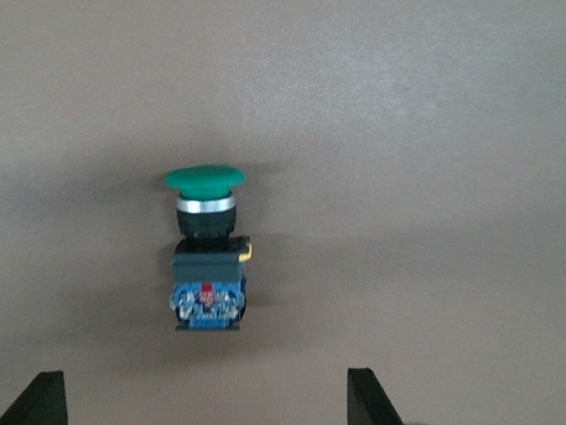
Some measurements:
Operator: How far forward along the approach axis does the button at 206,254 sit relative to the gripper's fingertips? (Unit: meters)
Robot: 0.062
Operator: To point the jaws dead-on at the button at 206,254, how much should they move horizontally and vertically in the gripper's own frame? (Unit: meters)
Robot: left by 0.003; up by 0.029
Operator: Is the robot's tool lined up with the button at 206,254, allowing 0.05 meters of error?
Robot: yes
